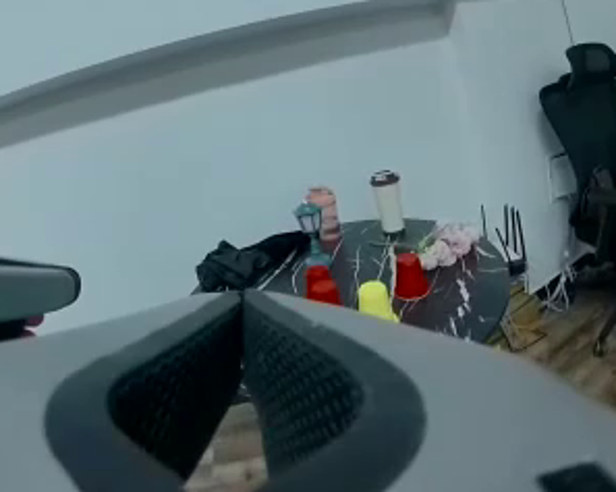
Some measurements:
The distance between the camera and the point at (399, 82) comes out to 113 cm.
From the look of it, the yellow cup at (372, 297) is 58 cm from the camera.
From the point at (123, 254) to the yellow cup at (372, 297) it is 95 cm.
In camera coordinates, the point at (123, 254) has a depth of 109 cm.
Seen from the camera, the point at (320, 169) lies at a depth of 116 cm.
